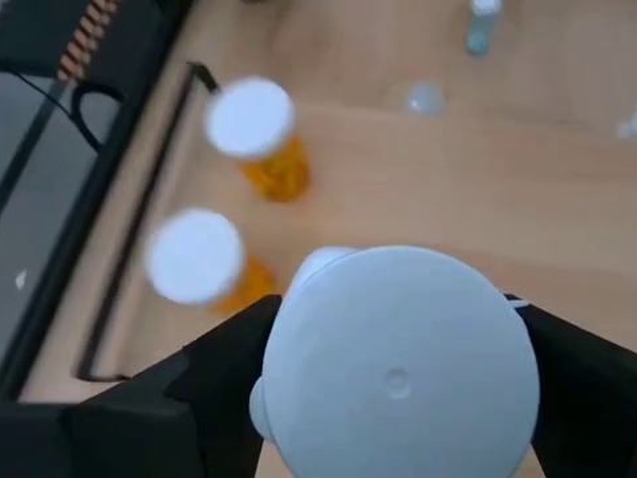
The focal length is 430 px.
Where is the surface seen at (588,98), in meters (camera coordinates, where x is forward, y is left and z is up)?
(0.412, -0.272, 0.141)

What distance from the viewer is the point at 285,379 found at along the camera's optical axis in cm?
6.4

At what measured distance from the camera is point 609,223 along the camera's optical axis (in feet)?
0.762

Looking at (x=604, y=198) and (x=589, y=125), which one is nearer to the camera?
(x=604, y=198)

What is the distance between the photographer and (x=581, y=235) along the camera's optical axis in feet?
0.765

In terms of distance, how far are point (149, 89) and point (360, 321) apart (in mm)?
529

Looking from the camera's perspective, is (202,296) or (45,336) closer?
(202,296)

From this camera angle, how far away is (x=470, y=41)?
1.473 feet

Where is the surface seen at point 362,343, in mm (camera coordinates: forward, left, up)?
(62, -7, -15)

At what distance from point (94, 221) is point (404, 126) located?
355 mm

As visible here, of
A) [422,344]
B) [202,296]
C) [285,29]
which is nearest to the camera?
[422,344]

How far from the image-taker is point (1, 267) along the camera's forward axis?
1.417 meters

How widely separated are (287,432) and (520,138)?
0.252 m

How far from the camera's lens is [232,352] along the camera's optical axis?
0.076 meters

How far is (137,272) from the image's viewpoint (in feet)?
0.893

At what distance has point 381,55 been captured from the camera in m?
0.476

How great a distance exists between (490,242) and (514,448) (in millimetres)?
195

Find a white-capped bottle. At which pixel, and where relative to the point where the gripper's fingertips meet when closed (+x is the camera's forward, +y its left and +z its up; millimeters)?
[401,365], offset (-47, 6, 2)
